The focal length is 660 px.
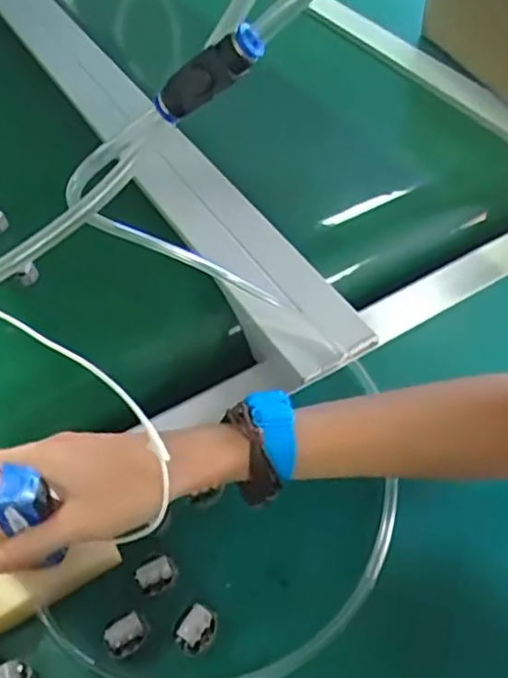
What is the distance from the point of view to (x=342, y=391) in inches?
21.20

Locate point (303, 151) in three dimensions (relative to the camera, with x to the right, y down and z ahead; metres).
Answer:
(0.064, -0.241, 0.834)

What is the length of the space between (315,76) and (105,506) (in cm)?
63.6

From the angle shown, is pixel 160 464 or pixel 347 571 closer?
pixel 160 464

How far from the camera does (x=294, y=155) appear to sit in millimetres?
848

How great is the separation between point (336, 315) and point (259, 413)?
19.8 cm

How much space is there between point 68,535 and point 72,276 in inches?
12.87

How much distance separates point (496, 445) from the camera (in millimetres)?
405

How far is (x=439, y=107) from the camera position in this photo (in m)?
0.764

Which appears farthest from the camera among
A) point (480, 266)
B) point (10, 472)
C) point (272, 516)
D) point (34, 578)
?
point (480, 266)

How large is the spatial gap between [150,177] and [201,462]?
392 millimetres

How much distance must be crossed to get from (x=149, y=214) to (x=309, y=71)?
302 millimetres

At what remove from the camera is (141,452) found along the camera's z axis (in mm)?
382

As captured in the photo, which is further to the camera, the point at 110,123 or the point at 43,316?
the point at 110,123

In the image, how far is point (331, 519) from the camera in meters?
0.458

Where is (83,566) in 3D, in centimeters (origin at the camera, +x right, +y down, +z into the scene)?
(-10.9, 14.5, 42.4)

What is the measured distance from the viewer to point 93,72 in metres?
0.821

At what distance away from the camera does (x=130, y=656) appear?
1.330 ft

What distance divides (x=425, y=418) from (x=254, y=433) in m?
0.102

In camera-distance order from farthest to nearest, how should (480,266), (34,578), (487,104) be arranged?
(487,104)
(480,266)
(34,578)

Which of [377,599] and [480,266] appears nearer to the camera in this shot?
[377,599]

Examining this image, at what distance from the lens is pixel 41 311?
65.4 centimetres

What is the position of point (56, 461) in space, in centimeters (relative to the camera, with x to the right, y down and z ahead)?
(-11.5, 7.1, 38.0)
